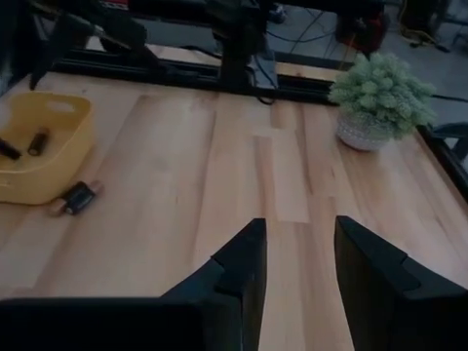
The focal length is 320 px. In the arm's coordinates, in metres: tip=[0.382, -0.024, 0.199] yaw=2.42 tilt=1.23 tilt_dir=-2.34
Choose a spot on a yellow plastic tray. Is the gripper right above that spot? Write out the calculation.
Yellow plastic tray: at (28, 180)
Going straight down, the gripper lands: below the picture
Offset right in the picture ≈ -0.230 m
Offset up in the picture ≈ 0.168 m
Picture right, in the arm's axes = (cos(yaw), sin(yaw)) = (cos(2.42), sin(2.42)) = (-0.751, 0.661)
Picture up, in the arm's axes = (-sin(yaw), cos(yaw)) = (-0.661, -0.751)
Move = offset right · picture right + offset up · picture up = -0.230 · (-0.751, 0.661) + 0.168 · (-0.661, -0.751) = (0.062, -0.278) m
Goal = tip + move = (0.382, -0.024) + (0.062, -0.278) = (0.444, -0.302) m
Distance to move = √(0.062² + (-0.278)²) = 0.285 m
Lined up (within 0.02 m)? 0.285 ≥ 0.02, so no
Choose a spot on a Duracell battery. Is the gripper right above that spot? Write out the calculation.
Duracell battery: at (0, 145)
Going straight down, the gripper lands: below the picture
Offset right in the picture ≈ -0.305 m
Offset up in the picture ≈ 0.236 m
Picture right, in the arm's axes = (cos(yaw), sin(yaw)) = (cos(2.42), sin(2.42)) = (-0.751, 0.661)
Picture up, in the arm's axes = (-sin(yaw), cos(yaw)) = (-0.661, -0.751)
Move = offset right · picture right + offset up · picture up = -0.305 · (-0.751, 0.661) + 0.236 · (-0.661, -0.751) = (0.073, -0.379) m
Goal = tip + move = (0.382, -0.024) + (0.073, -0.379) = (0.455, -0.403) m
Distance to move = √(0.073² + (-0.379)²) = 0.386 m
Lined up (within 0.02 m)? 0.386 ≥ 0.02, so no
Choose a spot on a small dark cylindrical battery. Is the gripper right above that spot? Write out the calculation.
Small dark cylindrical battery: at (41, 137)
Going straight down, the gripper lands: below the picture
Offset right in the picture ≈ -0.285 m
Offset up in the picture ≈ 0.278 m
Picture right, in the arm's axes = (cos(yaw), sin(yaw)) = (cos(2.42), sin(2.42)) = (-0.751, 0.661)
Picture up, in the arm's axes = (-sin(yaw), cos(yaw)) = (-0.661, -0.751)
Move = offset right · picture right + offset up · picture up = -0.285 · (-0.751, 0.661) + 0.278 · (-0.661, -0.751) = (0.030, -0.397) m
Goal = tip + move = (0.382, -0.024) + (0.030, -0.397) = (0.412, -0.421) m
Distance to move = √(0.030² + (-0.397)²) = 0.398 m
Lined up (within 0.02 m)? 0.398 ≥ 0.02, so no
